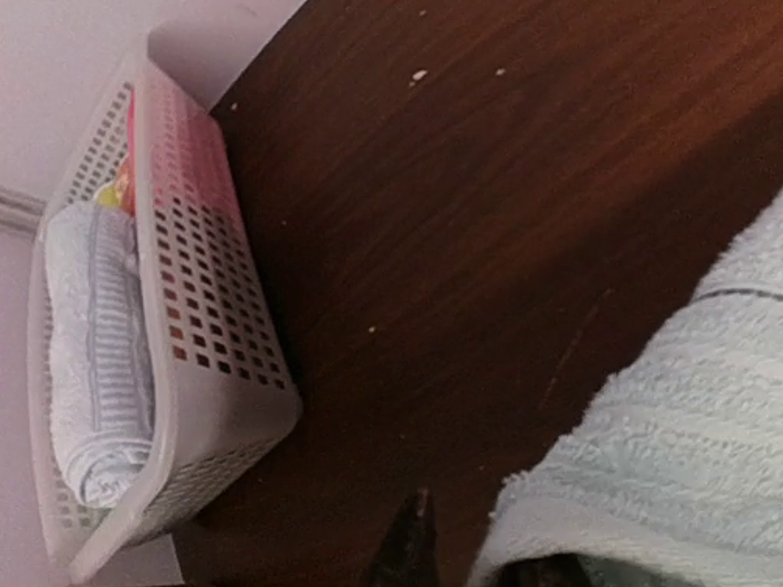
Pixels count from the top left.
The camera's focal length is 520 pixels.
From the hand's current position, the basket at column 224, row 390 is to the left.
From the hand's current position, the towel at column 100, row 355 is to the left.
The basket at column 224, row 390 lies ahead of the gripper tips, along the gripper axis, by 103 mm.
The fingertips would draw level with the towel at column 100, row 355 after a forward move of 104 mm.
